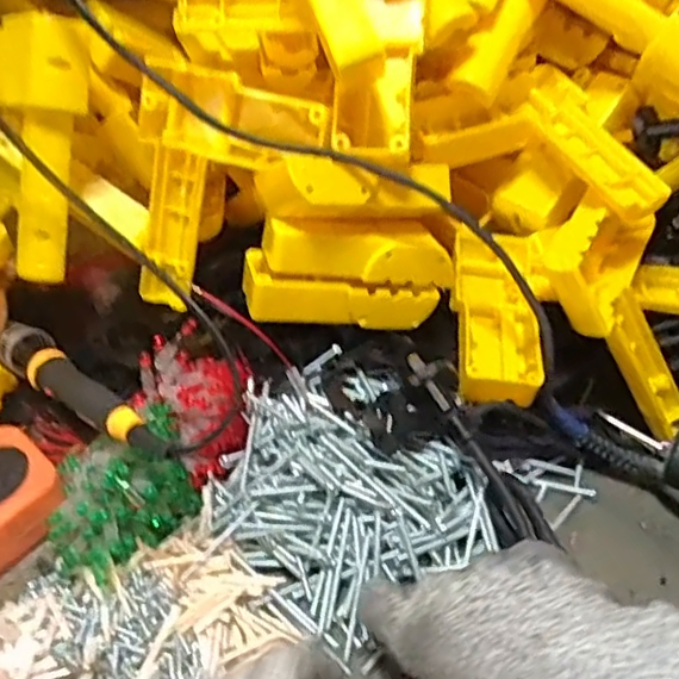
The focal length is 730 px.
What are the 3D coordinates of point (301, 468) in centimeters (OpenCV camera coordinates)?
(-2.1, 7.2, 40.5)

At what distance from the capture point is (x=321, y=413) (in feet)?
1.415

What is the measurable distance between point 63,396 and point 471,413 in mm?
228

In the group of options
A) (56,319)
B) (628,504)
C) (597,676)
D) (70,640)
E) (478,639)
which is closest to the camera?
(597,676)

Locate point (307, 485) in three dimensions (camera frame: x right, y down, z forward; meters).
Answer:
(-0.017, 0.081, 0.403)

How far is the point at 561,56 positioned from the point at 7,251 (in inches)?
15.48

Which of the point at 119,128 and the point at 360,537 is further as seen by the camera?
the point at 119,128

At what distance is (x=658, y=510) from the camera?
1.359ft

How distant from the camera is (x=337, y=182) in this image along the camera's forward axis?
1.316 feet

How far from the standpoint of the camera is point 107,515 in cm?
38.2

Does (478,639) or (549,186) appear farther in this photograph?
(549,186)

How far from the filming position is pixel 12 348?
446 mm

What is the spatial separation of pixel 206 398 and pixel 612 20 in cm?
32.2

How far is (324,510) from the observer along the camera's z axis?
0.399m

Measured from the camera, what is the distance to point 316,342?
455 millimetres

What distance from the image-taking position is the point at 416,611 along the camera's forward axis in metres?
0.303

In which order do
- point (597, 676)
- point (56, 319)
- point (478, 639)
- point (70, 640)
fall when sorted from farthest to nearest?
point (56, 319)
point (70, 640)
point (478, 639)
point (597, 676)

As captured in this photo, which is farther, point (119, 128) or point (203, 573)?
point (119, 128)

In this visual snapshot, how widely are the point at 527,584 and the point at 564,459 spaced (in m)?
0.153

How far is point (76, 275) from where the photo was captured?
49.8cm

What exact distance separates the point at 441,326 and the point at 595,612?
0.740 ft

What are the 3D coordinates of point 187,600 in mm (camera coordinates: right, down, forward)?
(-79, 136, 378)

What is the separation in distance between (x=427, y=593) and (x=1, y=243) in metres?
0.317
